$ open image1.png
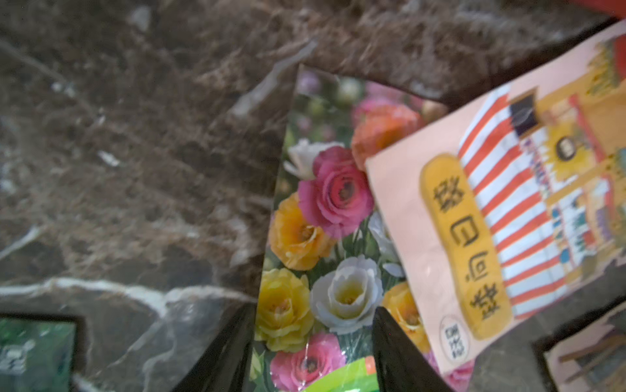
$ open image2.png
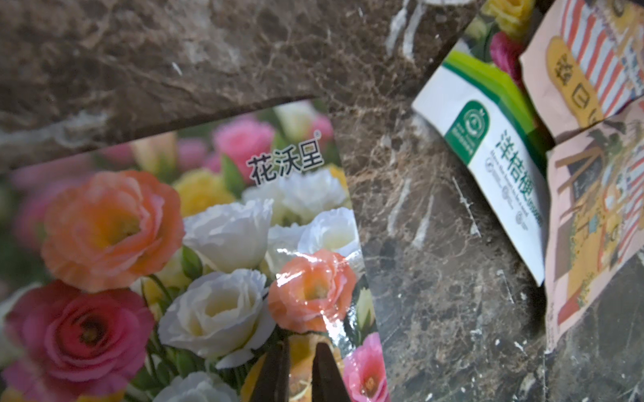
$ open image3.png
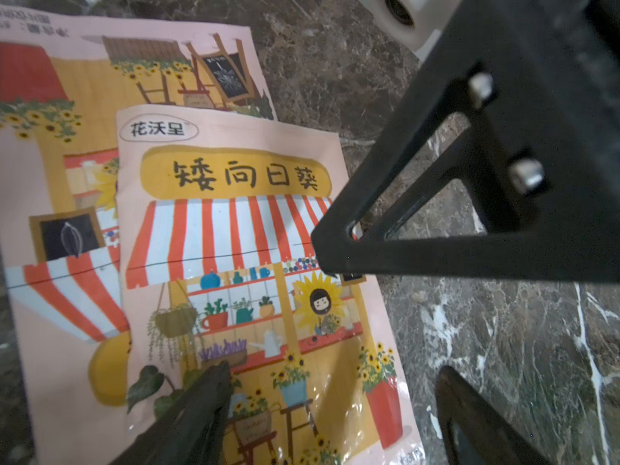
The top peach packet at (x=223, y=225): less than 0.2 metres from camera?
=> Yep.
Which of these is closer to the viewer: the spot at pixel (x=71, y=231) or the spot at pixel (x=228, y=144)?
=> The spot at pixel (x=71, y=231).
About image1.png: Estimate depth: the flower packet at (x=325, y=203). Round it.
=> Approximately 0.09 metres.
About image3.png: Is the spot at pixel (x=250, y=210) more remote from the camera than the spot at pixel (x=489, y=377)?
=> Nope.
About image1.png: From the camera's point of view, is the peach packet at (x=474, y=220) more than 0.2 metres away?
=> Nope.
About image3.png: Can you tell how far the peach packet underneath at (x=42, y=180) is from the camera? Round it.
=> Approximately 0.10 metres.
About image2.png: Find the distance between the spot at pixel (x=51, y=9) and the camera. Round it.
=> Approximately 0.06 metres.
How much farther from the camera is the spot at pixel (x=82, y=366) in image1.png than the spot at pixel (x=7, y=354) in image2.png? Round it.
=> 0.03 metres.
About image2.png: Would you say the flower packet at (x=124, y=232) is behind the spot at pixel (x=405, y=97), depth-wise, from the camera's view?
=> Nope.
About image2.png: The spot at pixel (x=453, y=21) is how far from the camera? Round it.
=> Approximately 0.12 metres.
